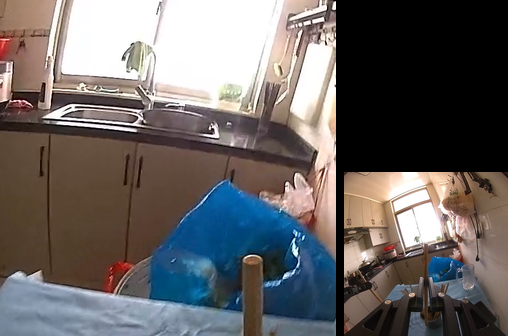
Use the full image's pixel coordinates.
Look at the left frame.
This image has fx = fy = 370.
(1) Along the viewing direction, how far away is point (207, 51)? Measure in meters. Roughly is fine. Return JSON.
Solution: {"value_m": 2.0}
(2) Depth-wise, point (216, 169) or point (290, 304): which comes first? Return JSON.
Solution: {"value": "point (290, 304)"}
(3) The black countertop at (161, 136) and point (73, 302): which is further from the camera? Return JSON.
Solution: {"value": "black countertop at (161, 136)"}
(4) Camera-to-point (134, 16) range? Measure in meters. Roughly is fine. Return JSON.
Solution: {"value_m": 1.9}
